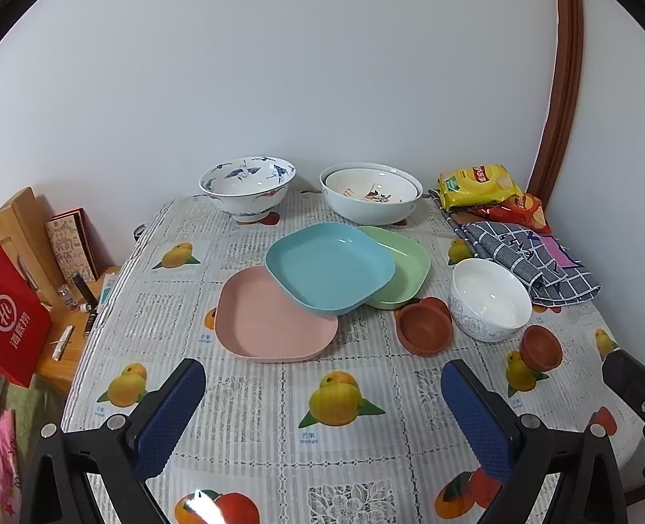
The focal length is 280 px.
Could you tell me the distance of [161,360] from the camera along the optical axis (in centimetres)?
28.4

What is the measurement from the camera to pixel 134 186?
1.849ft

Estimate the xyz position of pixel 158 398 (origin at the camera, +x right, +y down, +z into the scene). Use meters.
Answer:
(-0.053, 0.043, 0.072)

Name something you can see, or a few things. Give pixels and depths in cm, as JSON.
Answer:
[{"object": "blue plate", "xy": [330, 267], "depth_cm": 36.5}, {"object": "pink plate", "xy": [274, 317], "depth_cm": 33.7}]

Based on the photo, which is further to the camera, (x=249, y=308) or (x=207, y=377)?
(x=249, y=308)

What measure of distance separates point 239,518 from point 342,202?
45.0cm

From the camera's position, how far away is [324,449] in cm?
22.1

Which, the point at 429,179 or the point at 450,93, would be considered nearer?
the point at 450,93

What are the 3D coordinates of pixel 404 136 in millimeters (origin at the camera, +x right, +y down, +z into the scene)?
(181, -281, 569)

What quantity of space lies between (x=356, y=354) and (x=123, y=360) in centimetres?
29.3

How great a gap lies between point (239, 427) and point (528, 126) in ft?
2.865

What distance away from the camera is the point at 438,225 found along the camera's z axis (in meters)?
0.528

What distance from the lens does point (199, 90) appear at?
46.7 cm

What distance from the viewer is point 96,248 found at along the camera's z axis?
0.639m

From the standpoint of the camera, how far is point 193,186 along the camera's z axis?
58.8cm

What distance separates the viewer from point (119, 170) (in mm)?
531

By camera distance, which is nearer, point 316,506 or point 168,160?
point 316,506

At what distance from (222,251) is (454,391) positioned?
415mm
